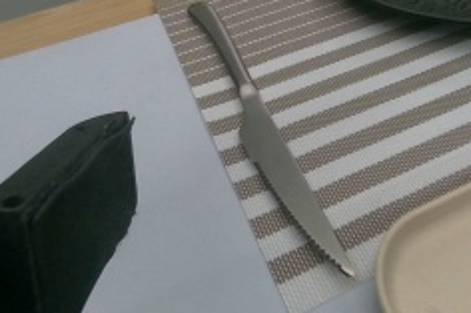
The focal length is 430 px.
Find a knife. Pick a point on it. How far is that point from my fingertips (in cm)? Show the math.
Where the fingertips would meet: at (309, 133), depth ≈ 11.4 cm
Knife: at (262, 136), depth ≈ 23.4 cm
Ahead = object depth - fingertip depth = 23.4 - 11.4 = 12.0 cm
Right of the fingertips ≈ -1.5 cm
Down from the fingertips ≈ 1.0 cm
Total distance = √(ahead² + right² + down²) = √(12.0² + (-1.5)² + 1.0²) = 12.1 cm
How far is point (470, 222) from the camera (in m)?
0.190
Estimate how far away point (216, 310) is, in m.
0.175
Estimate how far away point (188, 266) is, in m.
0.189
